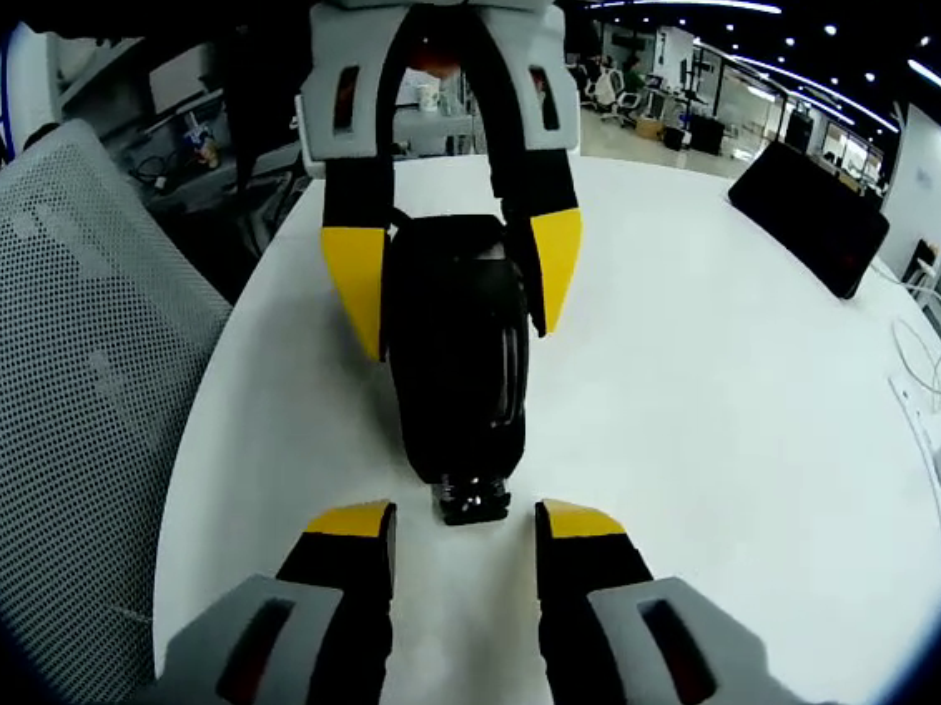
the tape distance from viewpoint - 10 cm
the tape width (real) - 4 cm
